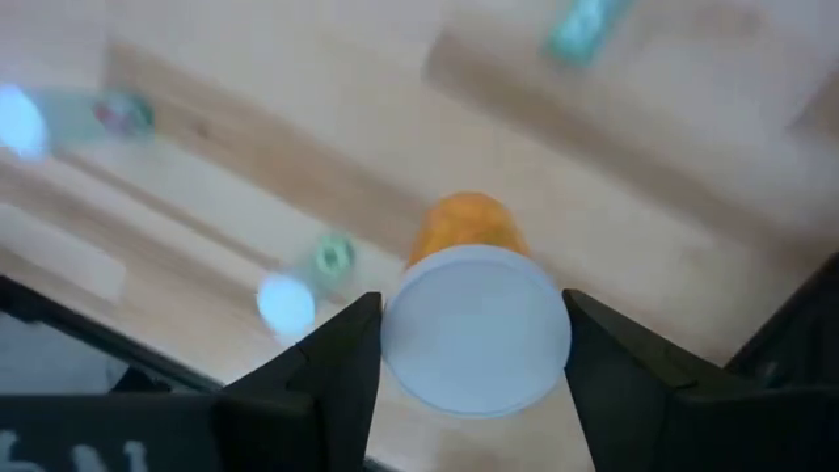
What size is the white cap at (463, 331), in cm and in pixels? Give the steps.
Physical size ≈ 4.1 cm
Edges: (382, 331), (569, 331)
Size in pixels = 569 - 382 = 187 px
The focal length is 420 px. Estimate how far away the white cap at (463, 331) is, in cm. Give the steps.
Depth = focal length · physical size / size in pixels = 420 · 4.1 / 187 = 9.2 cm
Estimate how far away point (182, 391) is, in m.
0.285
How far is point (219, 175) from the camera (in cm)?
23.0
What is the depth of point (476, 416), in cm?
9.9
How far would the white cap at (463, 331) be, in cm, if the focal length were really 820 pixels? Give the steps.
Depth = focal length · physical size / size in pixels = 820 · 4.1 / 187 = 18.0 cm
